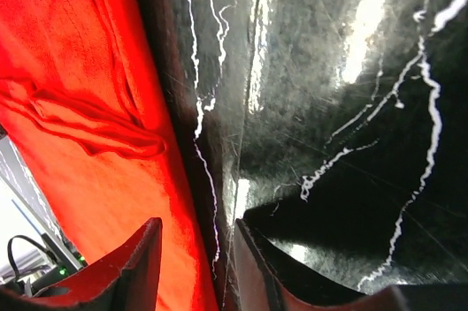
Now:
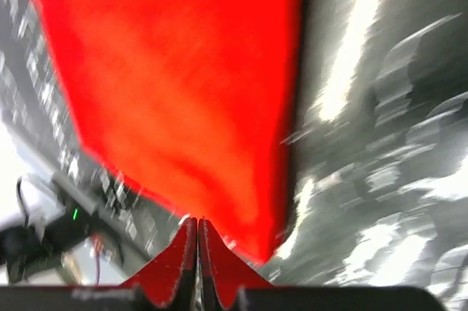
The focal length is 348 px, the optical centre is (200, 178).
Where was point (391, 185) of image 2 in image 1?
out of view
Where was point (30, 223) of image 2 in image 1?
[19, 282]
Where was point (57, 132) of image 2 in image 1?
[41, 202]
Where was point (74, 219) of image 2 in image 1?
[62, 274]
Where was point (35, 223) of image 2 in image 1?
[24, 282]
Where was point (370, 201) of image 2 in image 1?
out of view
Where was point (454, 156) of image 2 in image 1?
out of view
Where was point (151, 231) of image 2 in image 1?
hidden
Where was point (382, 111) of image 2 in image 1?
hidden
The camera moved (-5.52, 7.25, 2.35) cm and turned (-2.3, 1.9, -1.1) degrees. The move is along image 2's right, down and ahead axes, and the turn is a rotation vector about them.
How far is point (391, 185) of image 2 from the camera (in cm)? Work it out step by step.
Same point in image 1: out of view, so can't triangulate
Depth ≈ 15.9 cm
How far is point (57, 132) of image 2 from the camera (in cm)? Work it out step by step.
Same point in image 1: (41, 202)
Lens distortion: small
With the camera's turn undone = (41, 202) rotated by (2.3, -1.9, 1.1) degrees = (27, 185)
Shift in y = 185 − 132 = 53 px
Pixels from centre = 185 − 178 = 7 px
Depth = (focal length × move down − pixels from centre × move ahead) / shift = (348 × 7.25 − 7 × 2.35) / 53 = (2523 − 16.45) / 53 = 2506.55 / 53 = 47.3 cm
